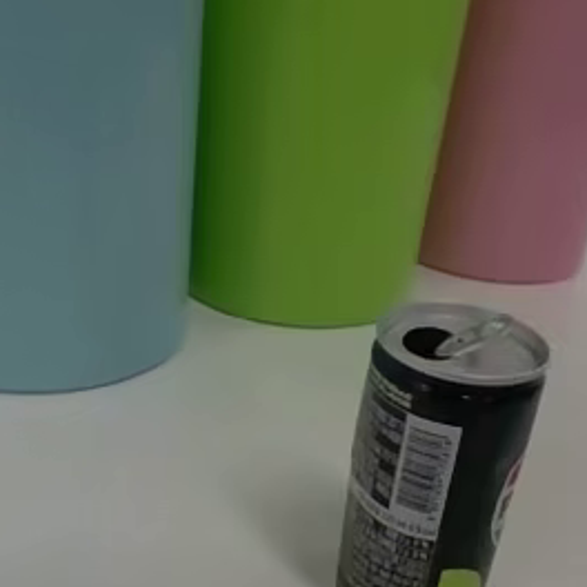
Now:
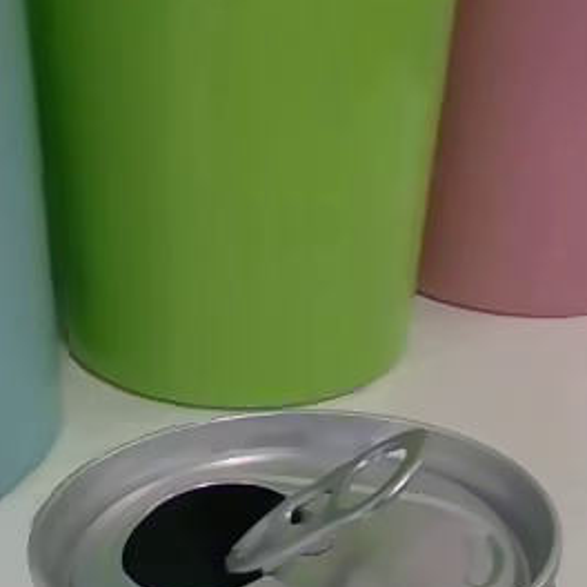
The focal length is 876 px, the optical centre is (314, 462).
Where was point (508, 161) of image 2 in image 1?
[487, 172]
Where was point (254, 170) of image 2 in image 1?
[330, 170]
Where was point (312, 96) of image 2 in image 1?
[369, 127]
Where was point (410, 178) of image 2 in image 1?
[424, 181]
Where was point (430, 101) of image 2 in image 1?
[439, 132]
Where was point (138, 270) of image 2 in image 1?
[247, 231]
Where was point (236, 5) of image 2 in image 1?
[329, 71]
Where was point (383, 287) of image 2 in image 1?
[402, 252]
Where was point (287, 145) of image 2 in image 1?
[352, 156]
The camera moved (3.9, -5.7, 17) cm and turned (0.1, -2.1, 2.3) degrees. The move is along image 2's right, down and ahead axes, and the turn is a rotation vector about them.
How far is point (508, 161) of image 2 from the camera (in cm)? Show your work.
Match in image 1: (487, 172)
Lens distortion: small
With the camera's turn undone = (487, 172) rotated by (-0.1, 2.1, -2.3) degrees = (509, 164)
Parallax in y = 164 - 161 = 3 px, too small to triangulate
Estimated depth ≈ 38.6 cm
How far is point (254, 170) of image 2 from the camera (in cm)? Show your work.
Match in image 1: (330, 170)
Lens distortion: small
With the camera's turn undone = (330, 170) rotated by (-0.1, 2.1, -2.3) degrees = (350, 170)
Parallax in x = 350 - 254 = 96 px
Pixels from centre = 350 - 314 = 36 px
Depth = (focal length × move right - pixels from centre × move ahead) / parallax = (876 × 3.9 - 36 × 17) / 96 = (3416.4 - 612) / 96 = 2804.4 / 96 = 29.2 cm
